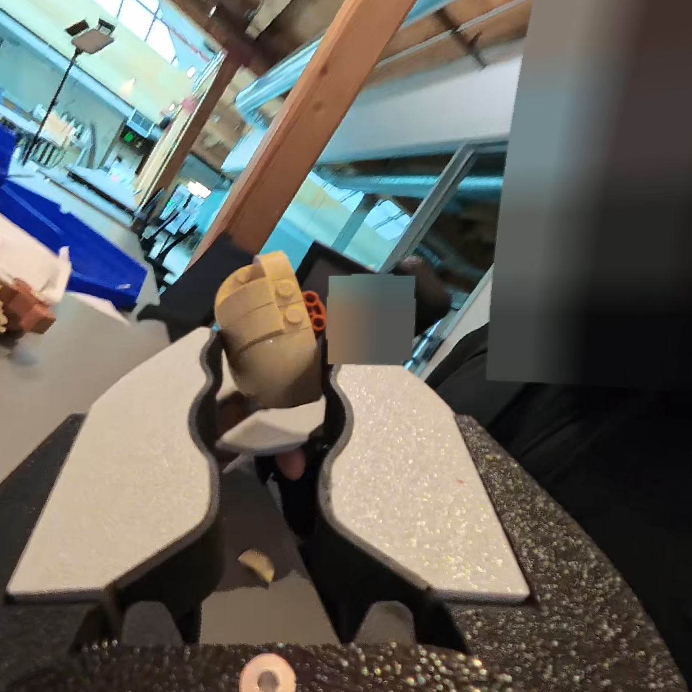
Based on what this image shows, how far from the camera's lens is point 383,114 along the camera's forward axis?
458.6 cm

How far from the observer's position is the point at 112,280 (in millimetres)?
839

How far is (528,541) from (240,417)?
17.3cm

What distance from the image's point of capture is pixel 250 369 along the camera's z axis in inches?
4.83

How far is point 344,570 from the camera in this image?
0.070 m

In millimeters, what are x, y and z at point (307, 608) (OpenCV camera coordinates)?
(-25, 155, 260)

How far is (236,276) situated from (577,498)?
0.710 ft

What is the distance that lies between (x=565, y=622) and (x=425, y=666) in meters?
0.022

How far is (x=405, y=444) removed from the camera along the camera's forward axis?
3.45 inches

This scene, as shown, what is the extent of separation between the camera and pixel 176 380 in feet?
0.319

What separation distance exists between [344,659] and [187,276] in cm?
127.5

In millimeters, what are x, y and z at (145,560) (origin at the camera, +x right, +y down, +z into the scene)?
(-29, 30, 60)

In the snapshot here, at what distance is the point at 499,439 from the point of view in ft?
1.070

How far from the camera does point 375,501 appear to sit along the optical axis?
0.075 m
